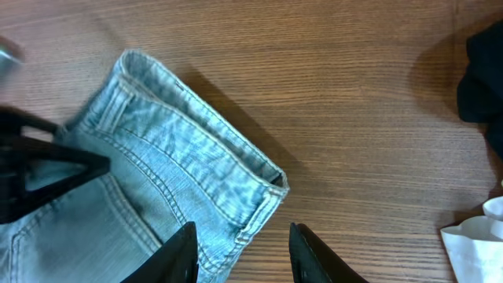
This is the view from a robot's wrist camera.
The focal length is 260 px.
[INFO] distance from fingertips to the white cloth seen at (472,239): 21.2 centimetres
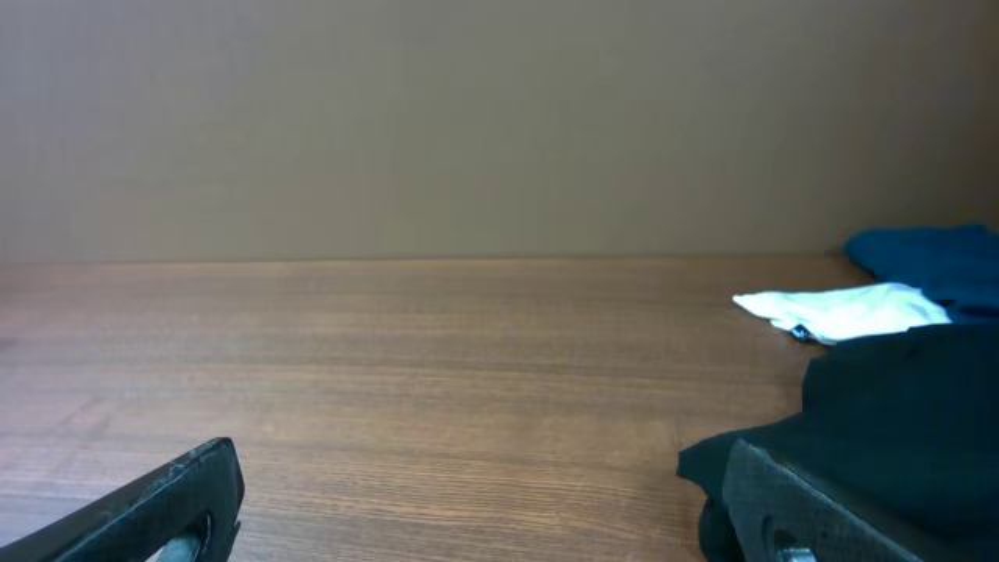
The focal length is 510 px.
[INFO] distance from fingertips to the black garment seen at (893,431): 30.2 centimetres
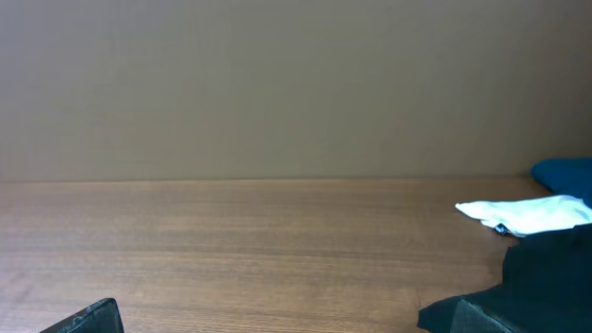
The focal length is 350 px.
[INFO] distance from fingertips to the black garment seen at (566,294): 30.7 centimetres
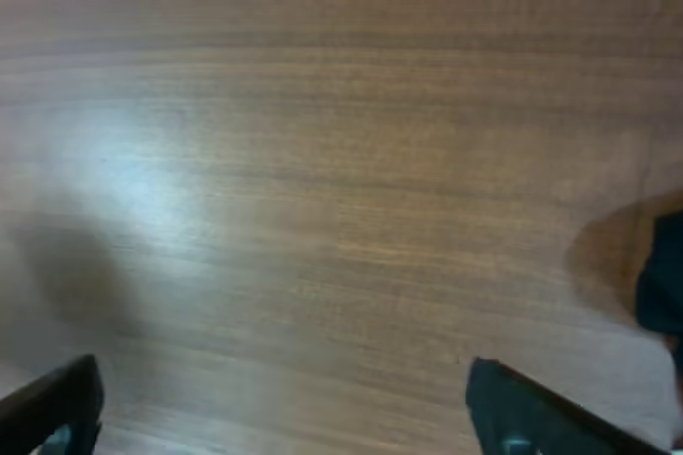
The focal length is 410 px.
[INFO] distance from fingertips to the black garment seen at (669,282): 21.9 centimetres
